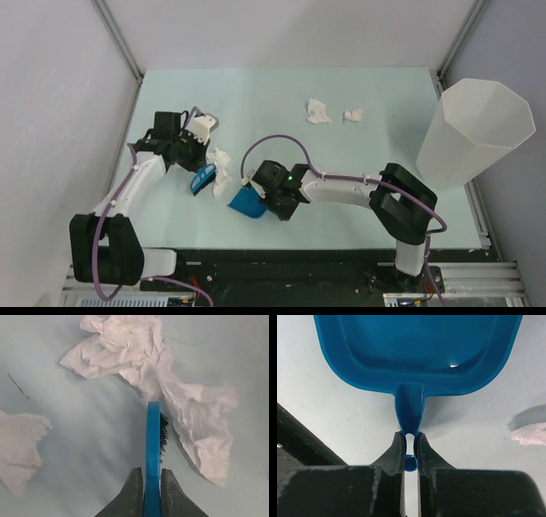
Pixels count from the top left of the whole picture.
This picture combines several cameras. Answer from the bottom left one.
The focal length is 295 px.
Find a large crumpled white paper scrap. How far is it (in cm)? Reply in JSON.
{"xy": [153, 389], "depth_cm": 23.8}
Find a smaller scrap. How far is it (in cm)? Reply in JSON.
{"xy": [0, 438], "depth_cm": 23.7}
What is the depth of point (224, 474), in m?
0.25
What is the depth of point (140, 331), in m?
0.23
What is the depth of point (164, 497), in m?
0.10
